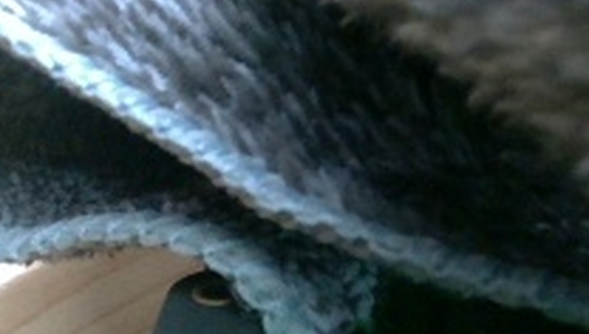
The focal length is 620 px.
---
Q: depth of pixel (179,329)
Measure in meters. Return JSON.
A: {"estimate_m": 0.070}
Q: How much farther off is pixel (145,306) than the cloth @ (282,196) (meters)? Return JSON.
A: {"estimate_m": 0.060}
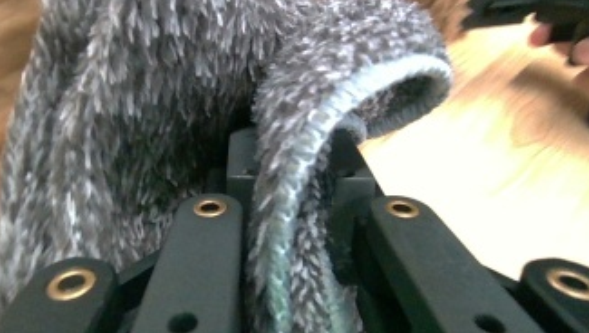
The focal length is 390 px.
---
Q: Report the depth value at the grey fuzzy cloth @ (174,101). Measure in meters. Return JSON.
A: {"estimate_m": 0.093}
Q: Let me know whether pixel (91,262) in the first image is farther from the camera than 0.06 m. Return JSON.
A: {"estimate": true}
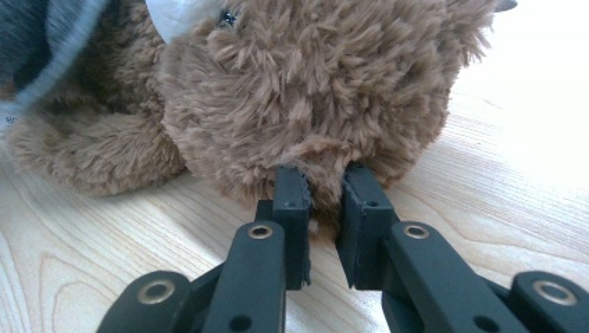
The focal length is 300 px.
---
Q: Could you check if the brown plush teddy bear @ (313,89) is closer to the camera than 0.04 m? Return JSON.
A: {"estimate": false}
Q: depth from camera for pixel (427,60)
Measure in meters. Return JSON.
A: {"estimate_m": 0.079}
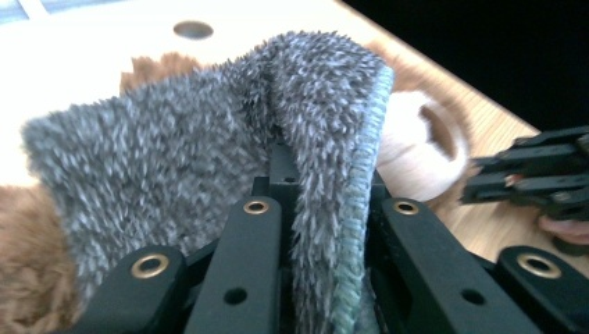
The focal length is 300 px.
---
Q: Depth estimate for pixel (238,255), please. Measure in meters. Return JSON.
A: {"estimate_m": 0.061}
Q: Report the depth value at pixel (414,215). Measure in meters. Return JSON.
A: {"estimate_m": 0.074}
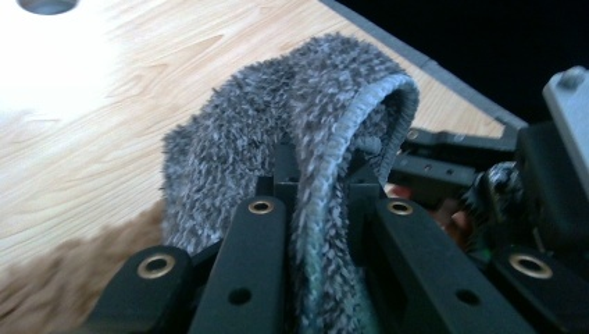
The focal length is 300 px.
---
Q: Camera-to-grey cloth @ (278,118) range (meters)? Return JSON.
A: {"estimate_m": 0.117}
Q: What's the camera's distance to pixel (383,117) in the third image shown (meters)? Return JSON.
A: {"estimate_m": 0.082}
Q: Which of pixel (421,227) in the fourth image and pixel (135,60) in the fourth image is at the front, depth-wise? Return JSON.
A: {"estimate": "pixel (421,227) in the fourth image"}
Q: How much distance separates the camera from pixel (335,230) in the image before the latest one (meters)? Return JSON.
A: {"estimate_m": 0.073}
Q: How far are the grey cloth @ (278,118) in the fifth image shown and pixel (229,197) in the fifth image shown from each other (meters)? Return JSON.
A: {"estimate_m": 0.036}
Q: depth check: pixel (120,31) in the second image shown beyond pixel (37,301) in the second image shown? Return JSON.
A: {"estimate": true}
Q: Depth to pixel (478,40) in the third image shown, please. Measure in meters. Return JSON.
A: {"estimate_m": 0.086}
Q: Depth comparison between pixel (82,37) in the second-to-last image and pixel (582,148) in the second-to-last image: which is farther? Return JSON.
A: {"estimate": "pixel (82,37) in the second-to-last image"}
